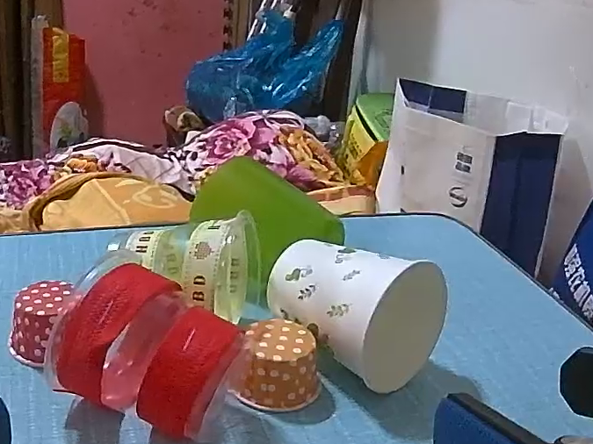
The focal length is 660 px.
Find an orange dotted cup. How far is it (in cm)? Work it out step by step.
Pixel: (281, 381)
Edge pixels: (274, 412), (290, 321)
Size in the image = √((290 - 274)² + (412 - 321)²) = 92 px
True size ≈ 4.5 cm
Distance from the camera = focal length × true size / size in the image = 660 × 4.5 / 92 = 32.3 cm
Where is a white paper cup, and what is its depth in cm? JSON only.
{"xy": [379, 310], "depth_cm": 29.1}
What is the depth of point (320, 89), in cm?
151.5
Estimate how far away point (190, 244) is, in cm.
32.5
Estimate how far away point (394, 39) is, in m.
1.41
